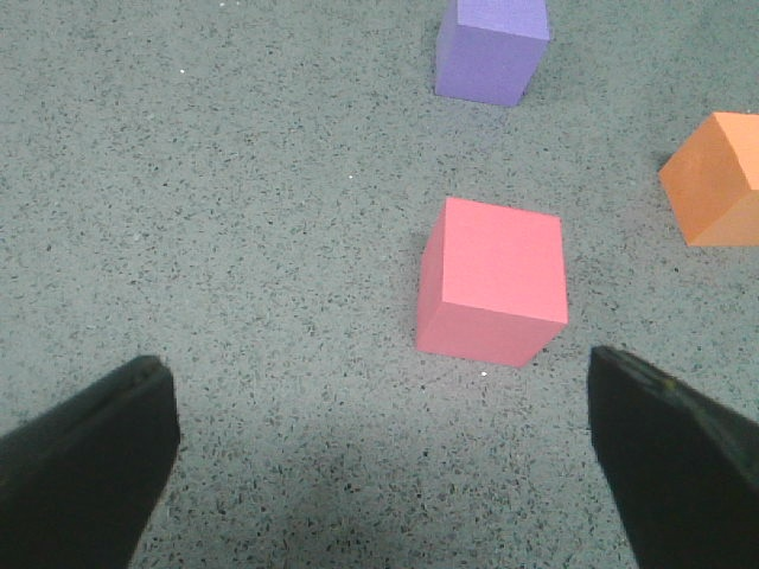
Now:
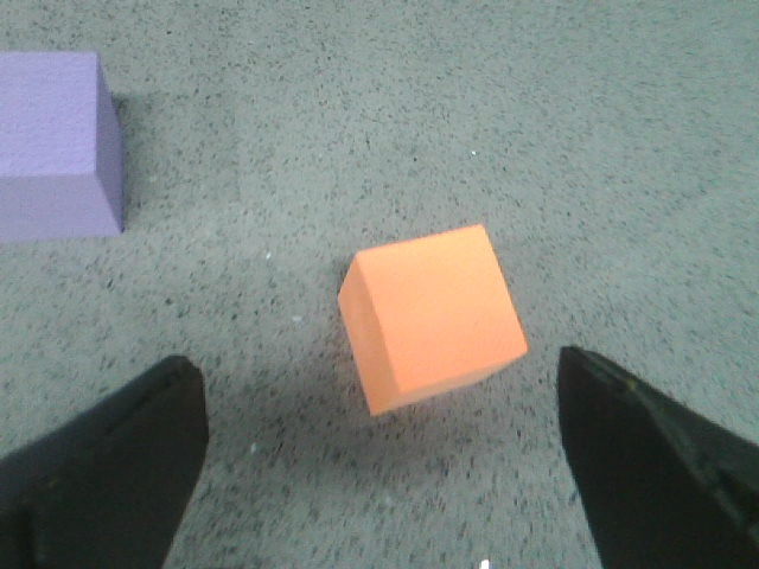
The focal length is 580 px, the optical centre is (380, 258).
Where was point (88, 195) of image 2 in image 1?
[532, 59]
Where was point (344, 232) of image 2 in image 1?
[658, 137]
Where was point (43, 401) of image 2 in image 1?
[476, 184]
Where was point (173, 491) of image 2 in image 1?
on the gripper
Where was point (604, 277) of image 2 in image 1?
out of view
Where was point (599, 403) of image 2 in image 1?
on the gripper
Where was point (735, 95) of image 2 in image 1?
out of view
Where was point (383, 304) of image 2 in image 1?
[734, 139]
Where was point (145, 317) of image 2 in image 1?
[533, 155]
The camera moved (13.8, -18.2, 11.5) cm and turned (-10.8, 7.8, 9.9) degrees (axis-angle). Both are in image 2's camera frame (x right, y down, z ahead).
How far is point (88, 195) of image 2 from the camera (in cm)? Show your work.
In image 1: (532, 59)
Lens distortion: small
Corrected for the turn = (532, 59) rotated by (10.8, -7.8, -9.9) degrees = (412, -85)
Shift in x = 412 − 88 = 324 px
Pixels from centre = 412 − 380 = 32 px
Depth = (focal length × move right − pixels from centre × move ahead) ÷ shift = (580 × 13.8 − 32 × 11.5) ÷ 324 = (8004 − 368) ÷ 324 = 7636 ÷ 324 = 23.6 cm
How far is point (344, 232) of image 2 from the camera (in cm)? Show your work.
In image 1: (658, 137)
Lens distortion: small
Corrected for the turn = (658, 137) rotated by (10.8, -7.8, -9.9) degrees = (547, -14)
Shift in y = -14 − 232 = -246 px
Pixels from centre = -14 − 258 = -272 px
Depth = (focal length × move down − pixels from centre × move ahead) ÷ shift = (580 × (-18.2) − (-272) × 11.5) ÷ (-246) = (-10556 − (-3128)) ÷ (-246) = -7428 ÷ (-246) = 30.2 cm
